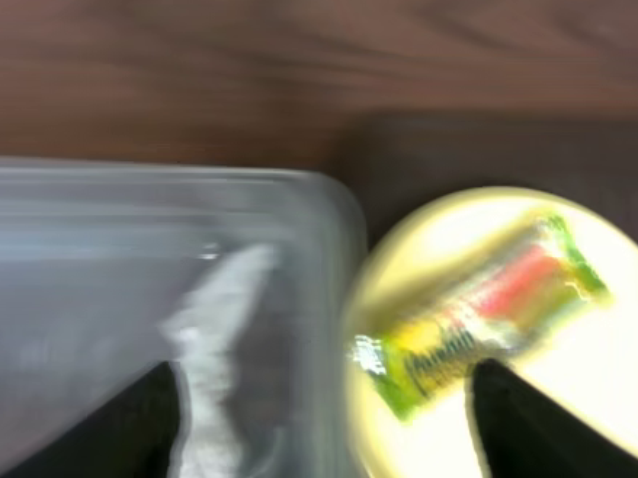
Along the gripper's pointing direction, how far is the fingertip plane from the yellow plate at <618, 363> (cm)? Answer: 12.3
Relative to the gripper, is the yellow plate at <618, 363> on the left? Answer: No
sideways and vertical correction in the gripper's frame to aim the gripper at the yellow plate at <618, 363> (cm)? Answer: right 16.1 and down 11.1
